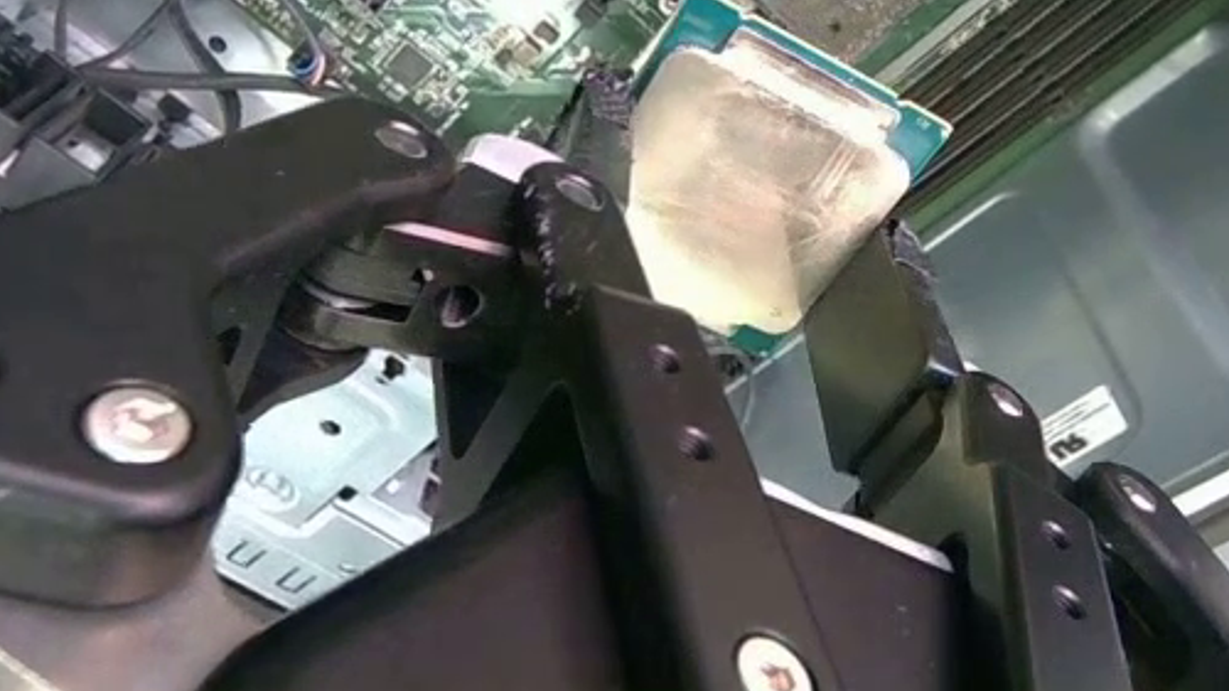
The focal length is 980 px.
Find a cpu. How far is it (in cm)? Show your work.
Pixel: (758, 180)
Edges: (629, 102), (859, 245)
Size in the image = sqrt((859 - 629)**2 + (245 - 102)**2) = 271 px
True size ~ 4.0 cm
Distance = focal length * true size / size in the image = 980 * 4.0 / 271 = 14.5 cm
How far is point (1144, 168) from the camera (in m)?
0.285
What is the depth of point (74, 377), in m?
0.062
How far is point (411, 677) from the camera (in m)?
0.059
